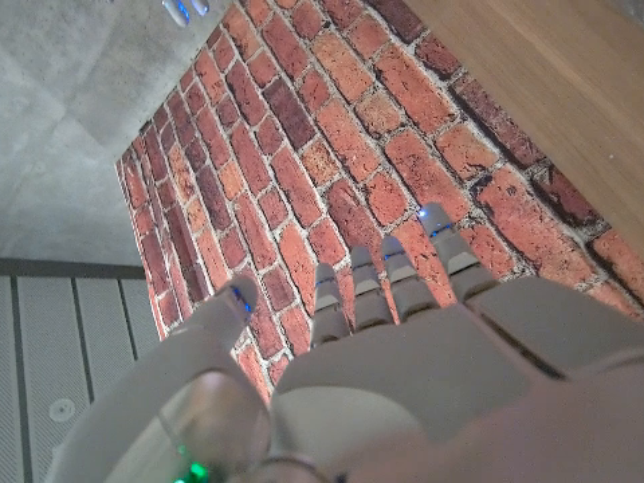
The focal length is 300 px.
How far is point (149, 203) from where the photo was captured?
0.875 m

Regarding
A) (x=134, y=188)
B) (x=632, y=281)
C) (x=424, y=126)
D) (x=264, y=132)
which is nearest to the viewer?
(x=632, y=281)

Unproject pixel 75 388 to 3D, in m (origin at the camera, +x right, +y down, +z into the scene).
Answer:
(-0.927, 0.508, 1.085)

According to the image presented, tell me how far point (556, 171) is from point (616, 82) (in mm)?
202

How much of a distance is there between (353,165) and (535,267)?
0.322 metres

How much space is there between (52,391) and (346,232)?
48.36 inches

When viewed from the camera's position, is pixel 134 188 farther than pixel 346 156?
Yes

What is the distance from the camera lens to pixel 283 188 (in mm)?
636

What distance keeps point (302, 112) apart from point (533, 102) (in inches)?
16.28

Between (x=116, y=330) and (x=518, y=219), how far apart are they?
61.45 inches

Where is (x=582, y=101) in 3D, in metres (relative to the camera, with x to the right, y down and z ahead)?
(0.246, -0.121, 0.292)

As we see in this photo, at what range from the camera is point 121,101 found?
0.903 metres

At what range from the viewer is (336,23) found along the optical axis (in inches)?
24.86

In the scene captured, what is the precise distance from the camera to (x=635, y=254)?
37.5cm

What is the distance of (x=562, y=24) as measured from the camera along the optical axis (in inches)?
10.13

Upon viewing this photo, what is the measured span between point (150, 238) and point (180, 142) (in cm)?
26.4

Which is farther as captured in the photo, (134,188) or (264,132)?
(134,188)

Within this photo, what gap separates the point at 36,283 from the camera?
1183 millimetres

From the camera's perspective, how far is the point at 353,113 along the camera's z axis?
1.909ft

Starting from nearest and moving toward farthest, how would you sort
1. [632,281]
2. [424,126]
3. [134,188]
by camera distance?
[632,281] → [424,126] → [134,188]

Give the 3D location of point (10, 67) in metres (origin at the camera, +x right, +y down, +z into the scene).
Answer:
(-0.765, -0.391, 0.720)

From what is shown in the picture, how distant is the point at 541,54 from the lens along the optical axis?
0.305m
